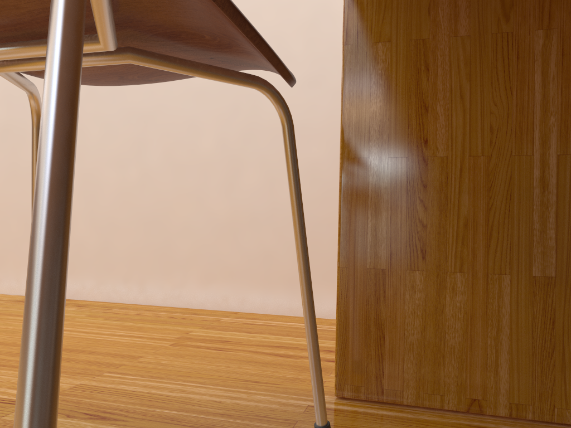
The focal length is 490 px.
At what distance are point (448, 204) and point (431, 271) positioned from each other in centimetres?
8

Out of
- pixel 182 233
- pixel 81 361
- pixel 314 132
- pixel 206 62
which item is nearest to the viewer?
pixel 206 62

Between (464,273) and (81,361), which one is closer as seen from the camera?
(464,273)

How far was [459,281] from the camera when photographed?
0.60 metres

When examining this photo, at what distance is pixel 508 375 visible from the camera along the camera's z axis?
583 millimetres

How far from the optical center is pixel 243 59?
0.41 meters

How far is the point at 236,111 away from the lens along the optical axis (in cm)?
132

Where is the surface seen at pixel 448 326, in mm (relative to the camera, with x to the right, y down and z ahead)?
(199, 138, 604)

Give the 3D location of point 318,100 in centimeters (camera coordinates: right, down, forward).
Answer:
(8, -29, 126)

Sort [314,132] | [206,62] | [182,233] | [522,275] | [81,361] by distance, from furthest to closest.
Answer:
[182,233]
[314,132]
[81,361]
[522,275]
[206,62]

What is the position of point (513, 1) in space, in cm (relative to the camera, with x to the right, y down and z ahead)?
(28, -26, 60)

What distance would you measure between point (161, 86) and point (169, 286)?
560mm

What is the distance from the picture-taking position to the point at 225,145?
4.35 feet

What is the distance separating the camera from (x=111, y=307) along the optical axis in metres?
1.32

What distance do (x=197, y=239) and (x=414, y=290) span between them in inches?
32.4

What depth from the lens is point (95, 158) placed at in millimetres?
1438

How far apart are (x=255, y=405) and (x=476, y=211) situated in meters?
0.36

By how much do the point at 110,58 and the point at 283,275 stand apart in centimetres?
95

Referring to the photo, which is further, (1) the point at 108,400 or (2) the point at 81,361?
(2) the point at 81,361

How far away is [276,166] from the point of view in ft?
4.21

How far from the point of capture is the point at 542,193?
582mm

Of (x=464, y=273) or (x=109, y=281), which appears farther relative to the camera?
(x=109, y=281)

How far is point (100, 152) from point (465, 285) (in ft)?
3.78
